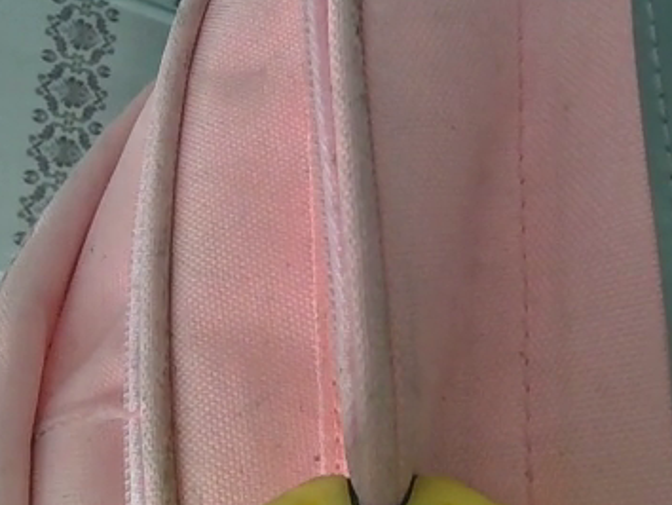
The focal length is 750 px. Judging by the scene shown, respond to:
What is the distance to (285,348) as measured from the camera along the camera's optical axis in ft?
0.40

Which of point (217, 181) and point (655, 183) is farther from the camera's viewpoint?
point (217, 181)

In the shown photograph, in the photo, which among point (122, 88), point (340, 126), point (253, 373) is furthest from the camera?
point (122, 88)

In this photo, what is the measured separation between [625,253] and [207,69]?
81 millimetres

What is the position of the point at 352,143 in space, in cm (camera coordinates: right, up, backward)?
(0.2, 1.4, -9.9)

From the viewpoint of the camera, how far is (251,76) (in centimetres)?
13.3

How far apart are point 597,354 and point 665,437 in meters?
0.01

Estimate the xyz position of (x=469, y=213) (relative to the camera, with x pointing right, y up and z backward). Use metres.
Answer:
(0.020, 0.006, -0.113)

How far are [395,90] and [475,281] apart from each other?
31 mm

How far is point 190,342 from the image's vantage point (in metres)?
0.13

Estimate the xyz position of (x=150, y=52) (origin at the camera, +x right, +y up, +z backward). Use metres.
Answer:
(-0.196, 0.213, -0.799)

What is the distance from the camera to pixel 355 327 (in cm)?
9.3

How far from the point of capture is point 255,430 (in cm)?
12.0

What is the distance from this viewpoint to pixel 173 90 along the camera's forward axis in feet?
0.46

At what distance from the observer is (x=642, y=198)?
111 mm

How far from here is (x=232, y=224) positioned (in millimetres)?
130

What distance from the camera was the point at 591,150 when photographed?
0.12 metres

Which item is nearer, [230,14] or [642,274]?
[642,274]

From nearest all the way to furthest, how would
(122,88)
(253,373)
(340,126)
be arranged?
1. (340,126)
2. (253,373)
3. (122,88)

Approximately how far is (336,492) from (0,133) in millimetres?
711

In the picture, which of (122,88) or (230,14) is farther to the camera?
(122,88)

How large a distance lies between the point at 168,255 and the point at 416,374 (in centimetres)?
5.4

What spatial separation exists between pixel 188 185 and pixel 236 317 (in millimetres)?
27
